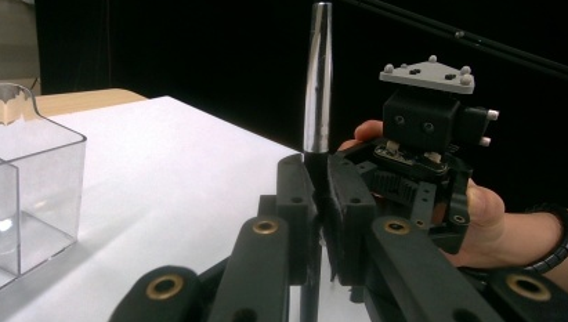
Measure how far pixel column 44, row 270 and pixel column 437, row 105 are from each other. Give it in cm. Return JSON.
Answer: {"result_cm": 27}
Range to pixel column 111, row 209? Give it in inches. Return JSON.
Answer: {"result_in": 10}
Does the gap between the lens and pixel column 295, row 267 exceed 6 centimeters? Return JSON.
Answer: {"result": true}
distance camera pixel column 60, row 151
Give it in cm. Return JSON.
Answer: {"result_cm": 17}
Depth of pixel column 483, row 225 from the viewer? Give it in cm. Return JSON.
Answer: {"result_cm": 20}
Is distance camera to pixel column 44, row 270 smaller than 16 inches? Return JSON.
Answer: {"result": true}
